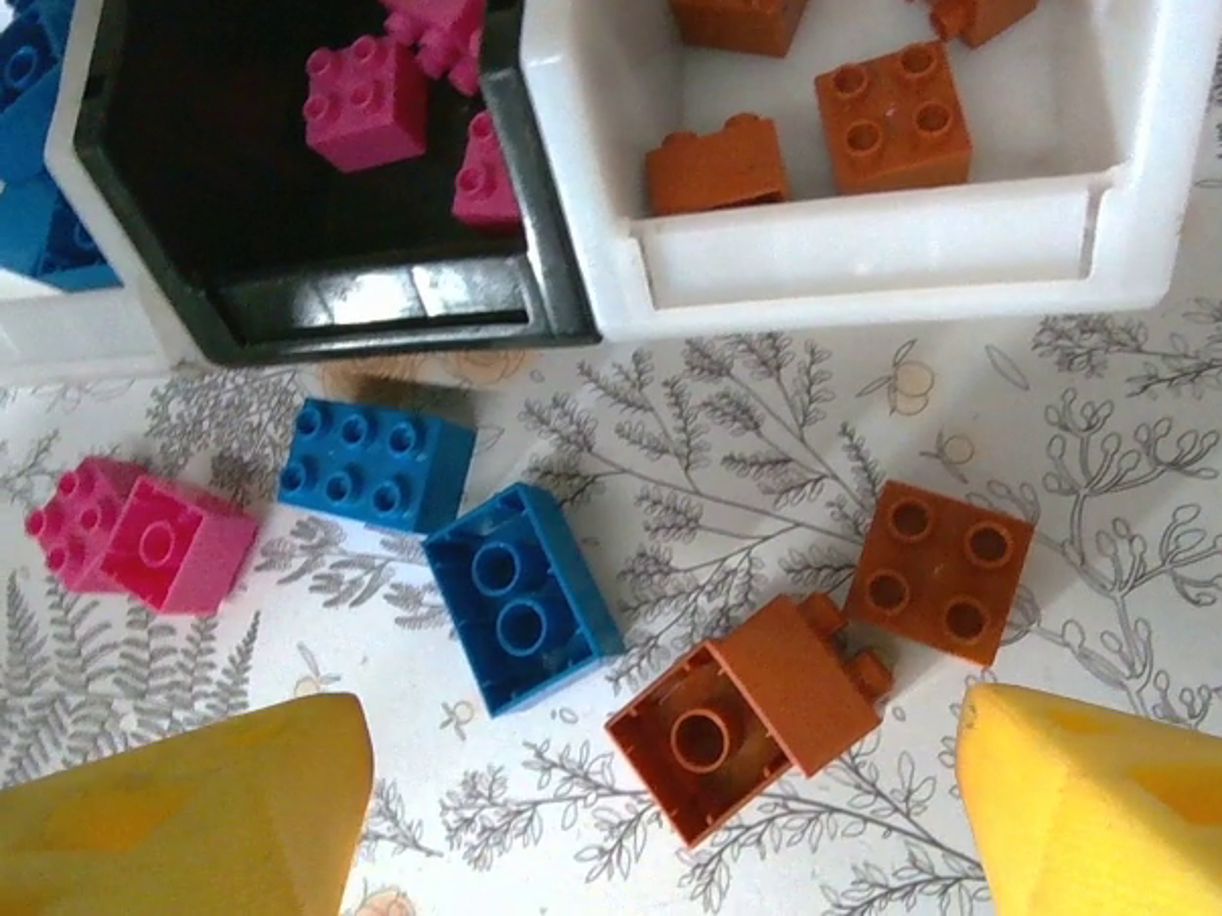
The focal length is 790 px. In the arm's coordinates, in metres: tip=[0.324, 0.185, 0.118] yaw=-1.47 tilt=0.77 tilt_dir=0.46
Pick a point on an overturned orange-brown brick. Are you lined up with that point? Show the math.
Overturned orange-brown brick: at (740, 724)
Going straight down, the gripper lands at: (774, 696)
Error right in the picture ≈ -0.010 m
Error up in the picture ≈ -0.006 m
Picture right, in the arm's axes = (cos(yaw), sin(yaw)) = (cos(-1.47), sin(-1.47)) = (0.101, -0.995)
Picture up, in the arm's axes = (-sin(yaw), cos(yaw)) = (0.995, 0.101)
Move = error right * picture right + error up * picture up = -0.010 * (0.101, -0.995) + (-0.006) * (0.995, 0.101) = (-0.007, 0.009) m
Target = tip + move = (0.324, 0.185) + (-0.007, 0.009) = (0.317, 0.194) m
Length of the move = sqrt((-0.007)^2 + 0.009^2) = 0.011 m
Lined up (within 0.02 m)? 0.011 < 0.02, so yes
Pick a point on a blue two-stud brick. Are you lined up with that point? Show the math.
Blue two-stud brick: at (521, 596)
Going straight down, the gripper lands at: (774, 696)
Error right in the picture ≈ -0.063 m
Error up in the picture ≈ 0.022 m
Picture right, in the arm's axes = (cos(yaw), sin(yaw)) = (cos(-1.47), sin(-1.47)) = (0.101, -0.995)
Picture up, in the arm's axes = (-sin(yaw), cos(yaw)) = (0.995, 0.101)
Move = error right * picture right + error up * picture up = -0.063 * (0.101, -0.995) + 0.022 * (0.995, 0.101) = (0.016, 0.065) m
Target = tip + move = (0.324, 0.185) + (0.016, 0.065) = (0.340, 0.250) m
Length of the move = sqrt(0.016^2 + 0.065^2) = 0.067 m
Lined up (within 0.02 m)? 0.067 >= 0.02, so no
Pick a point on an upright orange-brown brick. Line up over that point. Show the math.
Upright orange-brown brick: at (939, 568)
Going straight down, the gripper lands at: (774, 696)
Error right in the picture ≈ 0.034 m
Error up in the picture ≈ 0.026 m
Picture right, in the arm's axes = (cos(yaw), sin(yaw)) = (cos(-1.47), sin(-1.47)) = (0.101, -0.995)
Picture up, in the arm's axes = (-sin(yaw), cos(yaw)) = (0.995, 0.101)
Move = error right * picture right + error up * picture up = 0.034 * (0.101, -0.995) + 0.026 * (0.995, 0.101) = (0.029, -0.031) m
Target = tip + move = (0.324, 0.185) + (0.029, -0.031) = (0.353, 0.154) m
Length of the move = sqrt(0.029^2 + (-0.031)^2) = 0.042 m
Lined up before moving (within 0.02 m)? 0.042 >= 0.02, so no
